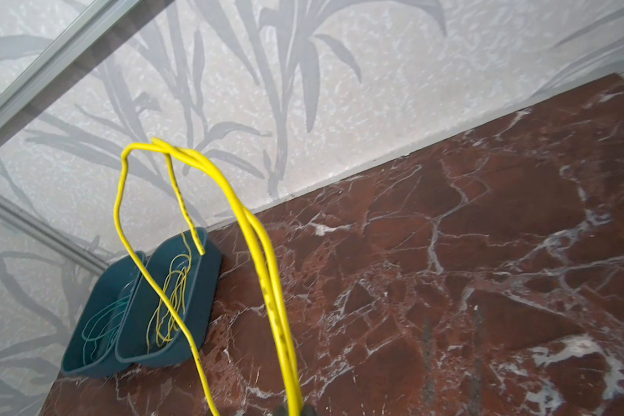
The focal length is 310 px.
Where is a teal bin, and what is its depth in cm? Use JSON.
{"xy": [108, 312], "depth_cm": 70.7}
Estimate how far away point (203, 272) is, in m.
0.554
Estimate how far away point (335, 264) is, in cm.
47.5
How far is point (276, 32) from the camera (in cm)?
44.8
